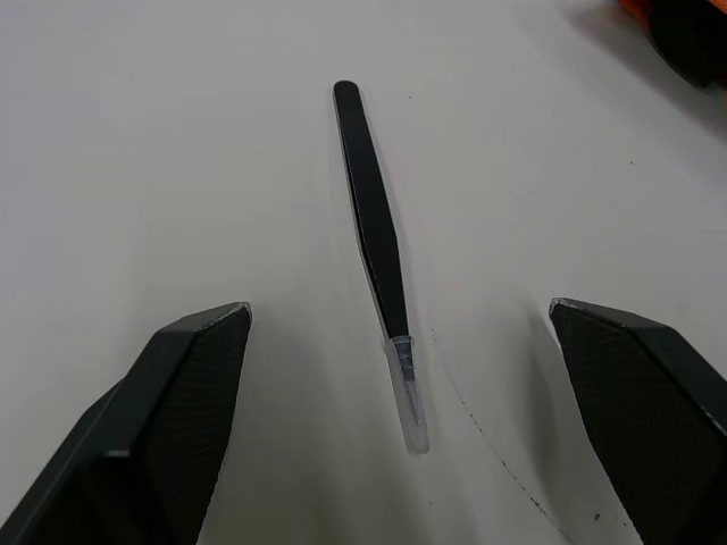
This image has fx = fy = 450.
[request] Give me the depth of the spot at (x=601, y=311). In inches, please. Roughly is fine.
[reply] The spot at (x=601, y=311) appears at a camera distance of 3 inches.
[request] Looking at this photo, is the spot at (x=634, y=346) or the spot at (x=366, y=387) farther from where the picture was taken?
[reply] Of the spot at (x=634, y=346) and the spot at (x=366, y=387), the one farther from the camera is the spot at (x=366, y=387).
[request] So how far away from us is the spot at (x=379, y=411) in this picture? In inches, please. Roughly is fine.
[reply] From the look of it, the spot at (x=379, y=411) is 4 inches from the camera.
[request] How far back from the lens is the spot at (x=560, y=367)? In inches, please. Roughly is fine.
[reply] The depth of the spot at (x=560, y=367) is 4 inches.
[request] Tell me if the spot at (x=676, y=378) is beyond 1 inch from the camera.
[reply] yes
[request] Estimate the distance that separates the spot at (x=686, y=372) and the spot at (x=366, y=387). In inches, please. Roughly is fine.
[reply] Measured in 3D, the distance from the spot at (x=686, y=372) to the spot at (x=366, y=387) is 2 inches.
